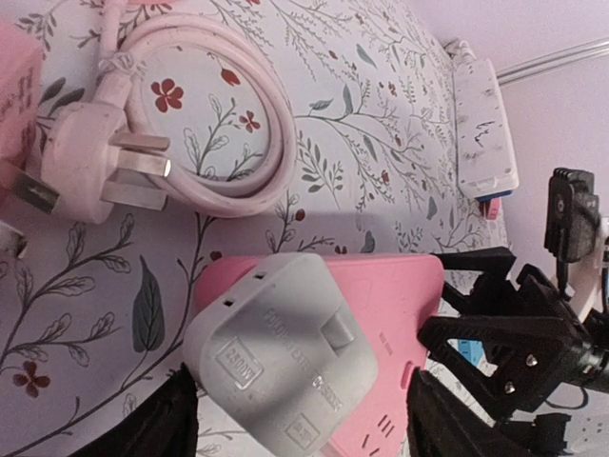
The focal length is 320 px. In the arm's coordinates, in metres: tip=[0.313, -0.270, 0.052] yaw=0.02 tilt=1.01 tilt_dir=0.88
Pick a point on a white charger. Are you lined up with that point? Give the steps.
White charger: at (278, 351)
Going straight down, the gripper lands at: (303, 389)
Offset right in the picture ≈ -0.011 m
Offset up in the picture ≈ 0.013 m
Picture right, in the arm's axes = (cos(yaw), sin(yaw)) = (cos(0.02), sin(0.02)) = (1.000, 0.020)
Picture up, in the arm's axes = (-sin(yaw), cos(yaw)) = (-0.020, 1.000)
Move = offset right × picture right + offset up × picture up = -0.011 × (1.000, 0.020) + 0.013 × (-0.020, 1.000) = (-0.011, 0.013) m
Target = tip + move = (0.313, -0.270) + (-0.011, 0.013) = (0.302, -0.257) m
Length of the move = √((-0.011)² + 0.013²) = 0.017 m
Lined up (within 0.02 m)? 0.017 < 0.02, so yes
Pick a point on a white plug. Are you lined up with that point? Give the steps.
White plug: at (89, 145)
Going straight down, the gripper lands at: (303, 389)
Offset right in the picture ≈ -0.068 m
Offset up in the picture ≈ 0.065 m
Picture right, in the arm's axes = (cos(yaw), sin(yaw)) = (cos(0.02), sin(0.02)) = (1.000, 0.020)
Picture up, in the arm's axes = (-sin(yaw), cos(yaw)) = (-0.020, 1.000)
Move = offset right × picture right + offset up × picture up = -0.068 × (1.000, 0.020) + 0.065 × (-0.020, 1.000) = (-0.069, 0.064) m
Target = tip + move = (0.313, -0.270) + (-0.069, 0.064) = (0.244, -0.206) m
Length of the move = √((-0.069)² + 0.064²) = 0.094 m
Lined up (within 0.02 m)? 0.094 ≥ 0.02, so no
